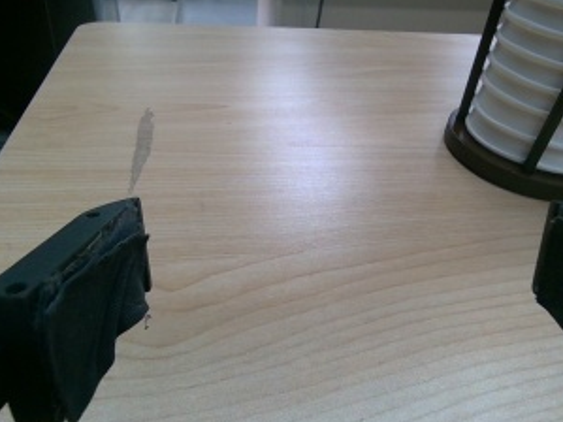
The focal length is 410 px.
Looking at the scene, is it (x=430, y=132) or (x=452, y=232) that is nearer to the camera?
(x=452, y=232)

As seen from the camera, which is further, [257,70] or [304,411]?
[257,70]

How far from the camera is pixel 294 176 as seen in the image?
23.1 cm

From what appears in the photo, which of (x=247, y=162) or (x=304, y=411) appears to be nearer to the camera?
(x=304, y=411)

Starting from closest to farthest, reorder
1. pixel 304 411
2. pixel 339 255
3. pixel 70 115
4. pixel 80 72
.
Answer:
1. pixel 304 411
2. pixel 339 255
3. pixel 70 115
4. pixel 80 72

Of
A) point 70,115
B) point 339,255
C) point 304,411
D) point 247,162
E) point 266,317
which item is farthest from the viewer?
point 70,115

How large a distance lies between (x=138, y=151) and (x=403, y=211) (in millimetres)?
153

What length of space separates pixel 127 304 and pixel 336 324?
0.302 ft

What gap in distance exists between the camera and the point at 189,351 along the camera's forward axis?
5.65 inches

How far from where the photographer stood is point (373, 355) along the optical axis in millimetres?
147

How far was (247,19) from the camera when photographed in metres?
2.756

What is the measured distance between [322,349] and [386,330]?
0.027 metres

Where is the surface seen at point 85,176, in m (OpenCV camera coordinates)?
(-0.102, -0.018, 0.217)

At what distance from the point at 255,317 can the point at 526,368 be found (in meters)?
0.102

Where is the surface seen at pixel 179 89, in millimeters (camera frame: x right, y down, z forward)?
(-75, -90, 307)

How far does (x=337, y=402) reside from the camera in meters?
0.132

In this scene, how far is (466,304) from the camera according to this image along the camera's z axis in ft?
0.547

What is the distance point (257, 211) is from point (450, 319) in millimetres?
101

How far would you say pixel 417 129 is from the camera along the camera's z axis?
28.5 cm

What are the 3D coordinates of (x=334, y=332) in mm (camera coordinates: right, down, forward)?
(20, 45, 153)

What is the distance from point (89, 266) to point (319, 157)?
0.626 feet

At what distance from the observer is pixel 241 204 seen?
208mm

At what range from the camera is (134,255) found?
0.278 ft
